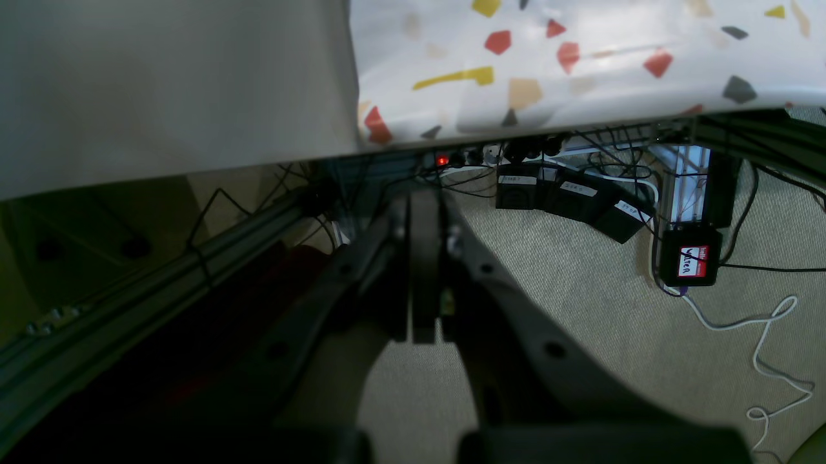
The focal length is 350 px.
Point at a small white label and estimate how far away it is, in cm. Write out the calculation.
Pixel: (569, 185)
Edges: (562, 184), (596, 193)
Apparent span = √((596 − 562)² + (193 − 184)²) = 35 px
Real span ≈ 7.9 cm
Distance = focal length × real span ÷ apparent span = 350 × 7.9 ÷ 35 = 79.0 cm
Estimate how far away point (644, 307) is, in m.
0.912
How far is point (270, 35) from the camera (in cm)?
14.9
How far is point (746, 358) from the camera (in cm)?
90.5
